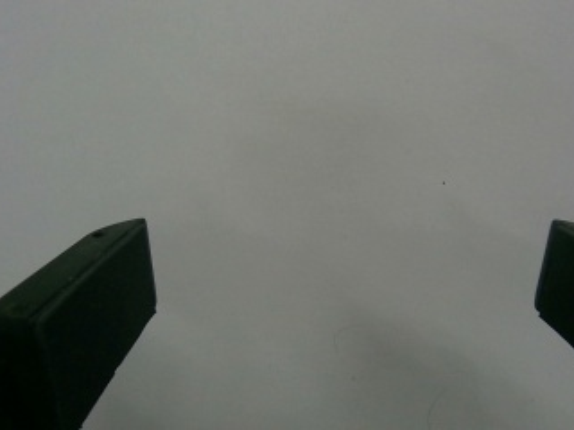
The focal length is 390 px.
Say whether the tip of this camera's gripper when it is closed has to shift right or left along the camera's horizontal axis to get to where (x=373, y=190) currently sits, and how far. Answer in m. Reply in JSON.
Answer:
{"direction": "right", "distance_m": 0.024}

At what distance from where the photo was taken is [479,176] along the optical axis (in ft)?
0.561

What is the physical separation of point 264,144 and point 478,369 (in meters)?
0.128

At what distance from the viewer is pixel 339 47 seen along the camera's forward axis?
0.678 ft

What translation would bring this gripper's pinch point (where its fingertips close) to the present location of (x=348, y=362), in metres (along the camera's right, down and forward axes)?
(0.009, 0.046, 0.030)

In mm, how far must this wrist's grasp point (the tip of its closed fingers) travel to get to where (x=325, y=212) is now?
55

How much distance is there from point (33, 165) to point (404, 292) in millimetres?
173

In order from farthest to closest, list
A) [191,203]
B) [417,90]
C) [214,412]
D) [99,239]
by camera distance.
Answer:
[417,90], [191,203], [214,412], [99,239]

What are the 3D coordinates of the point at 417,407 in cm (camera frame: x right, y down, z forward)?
(4.6, 6.8, 13.5)

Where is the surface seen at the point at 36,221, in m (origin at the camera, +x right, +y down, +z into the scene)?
(-0.106, 0.003, 0.170)

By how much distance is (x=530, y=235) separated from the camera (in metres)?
0.158

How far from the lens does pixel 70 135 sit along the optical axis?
18.8 centimetres

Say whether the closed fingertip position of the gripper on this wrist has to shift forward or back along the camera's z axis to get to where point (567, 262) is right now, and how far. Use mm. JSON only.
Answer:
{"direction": "back", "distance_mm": 33}

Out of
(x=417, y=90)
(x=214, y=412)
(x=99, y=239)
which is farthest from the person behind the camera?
(x=417, y=90)

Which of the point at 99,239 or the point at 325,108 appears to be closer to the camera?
the point at 99,239

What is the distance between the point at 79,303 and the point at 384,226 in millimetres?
123

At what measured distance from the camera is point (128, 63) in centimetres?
20.7

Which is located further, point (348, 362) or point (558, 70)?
point (558, 70)

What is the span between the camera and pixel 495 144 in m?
0.177

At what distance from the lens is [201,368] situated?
143 millimetres

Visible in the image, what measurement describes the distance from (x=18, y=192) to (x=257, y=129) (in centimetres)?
10.9

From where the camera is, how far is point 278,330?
0.147 metres

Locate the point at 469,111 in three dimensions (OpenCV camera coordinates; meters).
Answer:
(0.089, -0.051, 0.186)

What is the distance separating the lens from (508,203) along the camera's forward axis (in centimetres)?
16.5

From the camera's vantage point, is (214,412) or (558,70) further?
(558,70)

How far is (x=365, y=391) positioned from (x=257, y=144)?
0.114 metres
